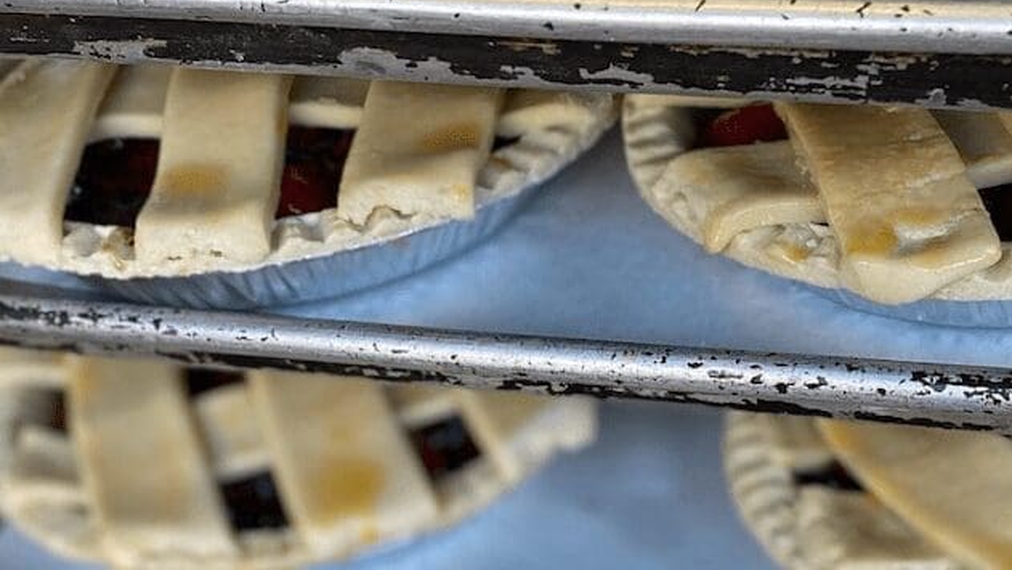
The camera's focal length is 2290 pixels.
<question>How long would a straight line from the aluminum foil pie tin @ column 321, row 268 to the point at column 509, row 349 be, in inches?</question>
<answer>distance from the aluminum foil pie tin @ column 321, row 268 to the point at column 509, row 349 is roughly 4 inches</answer>
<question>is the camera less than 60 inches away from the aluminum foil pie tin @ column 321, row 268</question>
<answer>Yes.</answer>
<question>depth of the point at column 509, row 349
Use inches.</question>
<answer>The point at column 509, row 349 lies at roughly 31 inches from the camera.</answer>
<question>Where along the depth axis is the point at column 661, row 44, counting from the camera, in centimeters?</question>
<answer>The depth of the point at column 661, row 44 is 70 centimeters.</answer>
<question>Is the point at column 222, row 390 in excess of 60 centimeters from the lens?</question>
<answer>Yes.</answer>
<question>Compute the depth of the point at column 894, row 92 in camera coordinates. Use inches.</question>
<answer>The point at column 894, row 92 appears at a camera distance of 27 inches.</answer>
